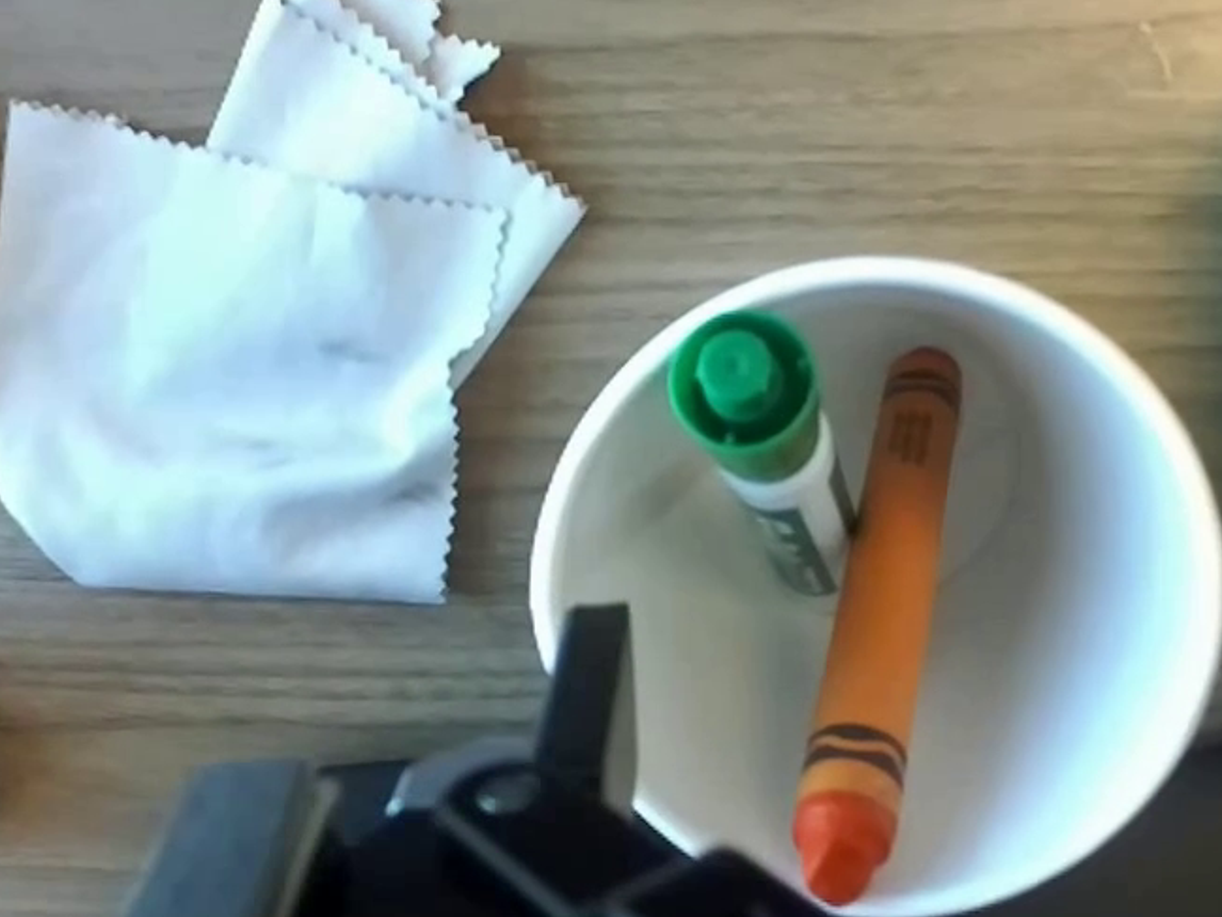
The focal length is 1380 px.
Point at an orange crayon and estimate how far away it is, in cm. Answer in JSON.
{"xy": [846, 820], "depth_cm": 18.2}
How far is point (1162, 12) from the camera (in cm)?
26.5
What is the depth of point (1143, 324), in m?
0.278
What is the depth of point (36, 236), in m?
0.286
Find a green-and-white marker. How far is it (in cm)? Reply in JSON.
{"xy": [744, 368], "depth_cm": 16.3}
